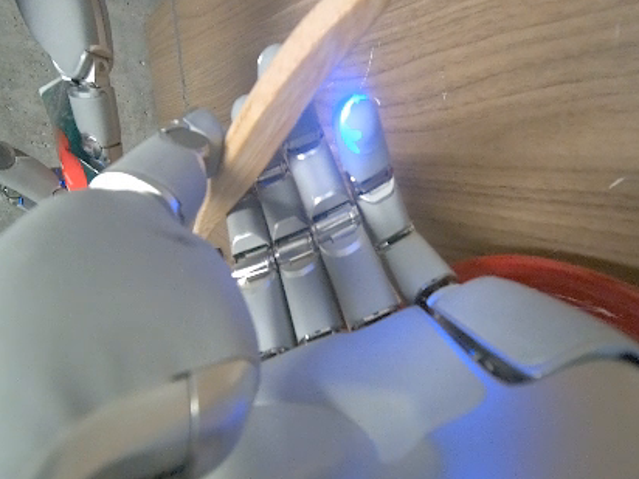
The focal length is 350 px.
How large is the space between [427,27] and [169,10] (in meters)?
0.522

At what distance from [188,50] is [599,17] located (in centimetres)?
52.3

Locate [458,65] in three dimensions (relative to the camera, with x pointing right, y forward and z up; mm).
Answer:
(75, 192, 85)

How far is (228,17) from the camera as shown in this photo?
0.404 metres

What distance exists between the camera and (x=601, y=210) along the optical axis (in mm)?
151

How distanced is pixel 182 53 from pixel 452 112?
49.8 cm

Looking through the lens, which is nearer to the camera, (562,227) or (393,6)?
(562,227)

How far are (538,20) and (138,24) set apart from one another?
80.6cm

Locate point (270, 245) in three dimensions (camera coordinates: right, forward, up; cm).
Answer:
(-1.6, 11.3, -0.2)

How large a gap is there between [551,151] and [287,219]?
0.130m

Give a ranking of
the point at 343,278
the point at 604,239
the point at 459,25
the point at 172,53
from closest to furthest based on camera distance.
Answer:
1. the point at 343,278
2. the point at 604,239
3. the point at 459,25
4. the point at 172,53

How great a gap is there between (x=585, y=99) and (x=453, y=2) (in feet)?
0.273

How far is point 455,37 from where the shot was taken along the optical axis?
191 millimetres

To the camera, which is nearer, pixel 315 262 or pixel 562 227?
pixel 315 262

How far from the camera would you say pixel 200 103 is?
526 millimetres

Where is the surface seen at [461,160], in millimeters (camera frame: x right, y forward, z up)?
(80, 199, 40)

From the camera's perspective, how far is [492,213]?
0.189 meters

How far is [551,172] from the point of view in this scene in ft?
0.538

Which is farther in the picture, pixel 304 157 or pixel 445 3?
pixel 445 3

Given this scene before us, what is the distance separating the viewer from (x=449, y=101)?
0.657 feet

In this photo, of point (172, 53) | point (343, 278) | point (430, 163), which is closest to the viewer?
point (343, 278)

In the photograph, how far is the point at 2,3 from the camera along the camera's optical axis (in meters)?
0.623

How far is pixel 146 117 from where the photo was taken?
30.10 inches
